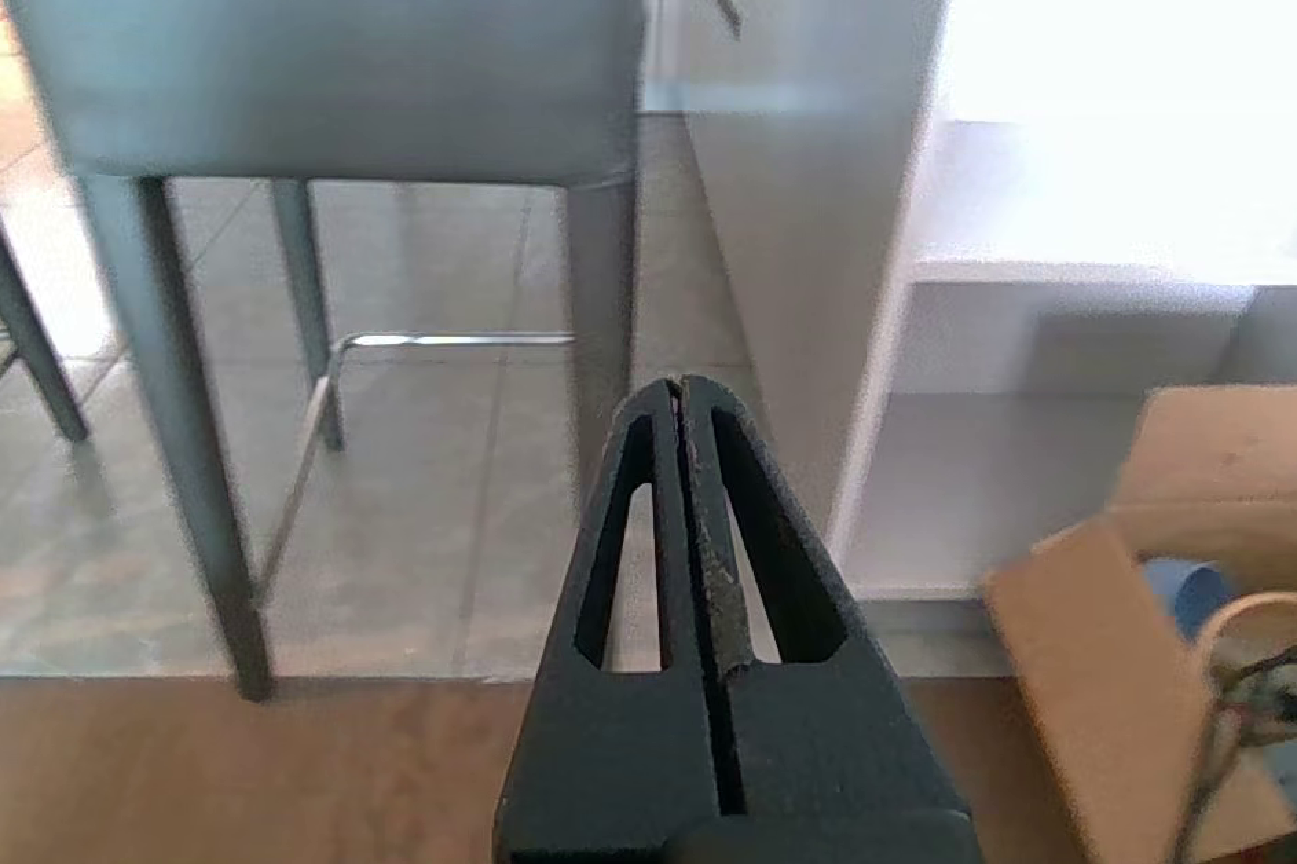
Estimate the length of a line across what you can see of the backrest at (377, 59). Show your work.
Physical size ~ 38.1 cm
Opposite edges: (29, 59), (637, 59)
Size in the image = 637 - 29 = 608 px
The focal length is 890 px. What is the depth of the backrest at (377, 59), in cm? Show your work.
Depth = focal length * physical size / size in the image = 890 * 38.1 / 608 = 55.8 cm
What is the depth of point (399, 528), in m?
1.115
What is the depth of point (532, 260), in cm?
169.9
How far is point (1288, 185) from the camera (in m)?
0.790
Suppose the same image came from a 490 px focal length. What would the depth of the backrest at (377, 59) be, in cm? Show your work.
Depth = focal length * physical size / size in the image = 490 * 38.1 / 608 = 30.7 cm
